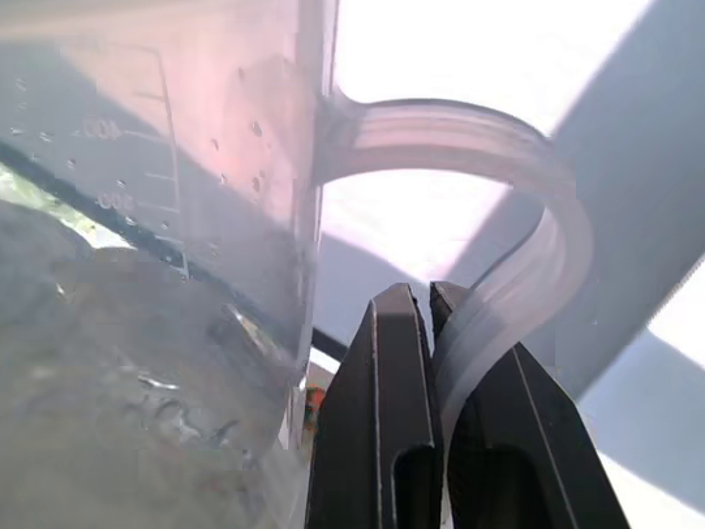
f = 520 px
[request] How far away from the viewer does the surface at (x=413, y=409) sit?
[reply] 6.6cm
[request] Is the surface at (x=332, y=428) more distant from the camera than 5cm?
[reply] yes
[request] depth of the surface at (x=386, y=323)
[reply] 6.9cm
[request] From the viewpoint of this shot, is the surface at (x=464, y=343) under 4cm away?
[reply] no
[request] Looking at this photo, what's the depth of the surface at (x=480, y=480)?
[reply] 7.1cm
